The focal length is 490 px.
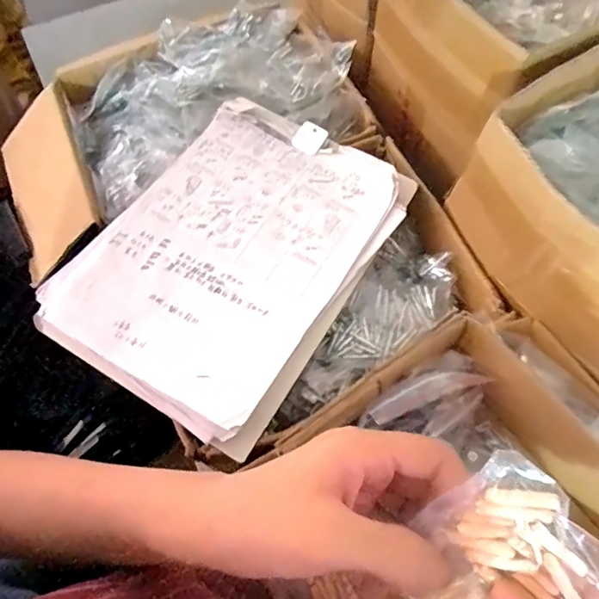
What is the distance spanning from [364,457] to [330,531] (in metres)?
0.037

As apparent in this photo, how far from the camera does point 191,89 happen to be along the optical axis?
56.6 centimetres

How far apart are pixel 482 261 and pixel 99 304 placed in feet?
1.177

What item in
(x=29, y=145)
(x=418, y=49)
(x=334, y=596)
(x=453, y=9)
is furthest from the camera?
(x=29, y=145)

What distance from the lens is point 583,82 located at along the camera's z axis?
1.489 ft

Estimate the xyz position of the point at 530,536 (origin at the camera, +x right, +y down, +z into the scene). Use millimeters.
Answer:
(101, 104, 213)

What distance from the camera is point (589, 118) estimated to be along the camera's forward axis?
0.441 m

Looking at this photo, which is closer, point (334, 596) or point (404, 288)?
point (334, 596)

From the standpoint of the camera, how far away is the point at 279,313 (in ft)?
1.422

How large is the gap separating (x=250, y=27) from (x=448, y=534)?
2.004ft

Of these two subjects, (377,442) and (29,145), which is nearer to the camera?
(377,442)

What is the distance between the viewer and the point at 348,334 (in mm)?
458

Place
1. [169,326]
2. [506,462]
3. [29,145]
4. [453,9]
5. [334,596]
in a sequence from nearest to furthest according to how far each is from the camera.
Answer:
[506,462]
[334,596]
[169,326]
[453,9]
[29,145]

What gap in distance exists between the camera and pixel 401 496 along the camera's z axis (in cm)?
26.4

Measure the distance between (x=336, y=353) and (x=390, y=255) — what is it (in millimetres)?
126

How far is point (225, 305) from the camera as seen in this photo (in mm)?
437

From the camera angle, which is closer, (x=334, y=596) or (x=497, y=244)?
(x=334, y=596)

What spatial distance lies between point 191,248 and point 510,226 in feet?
0.939

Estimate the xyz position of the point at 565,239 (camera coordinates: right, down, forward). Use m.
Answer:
(0.199, -0.045, 0.365)

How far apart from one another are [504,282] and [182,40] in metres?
0.476

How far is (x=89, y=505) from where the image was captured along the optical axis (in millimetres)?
263

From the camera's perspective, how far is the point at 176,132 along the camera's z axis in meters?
0.536

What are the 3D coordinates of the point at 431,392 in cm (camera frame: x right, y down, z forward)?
(8.8, 6.1, 32.4)
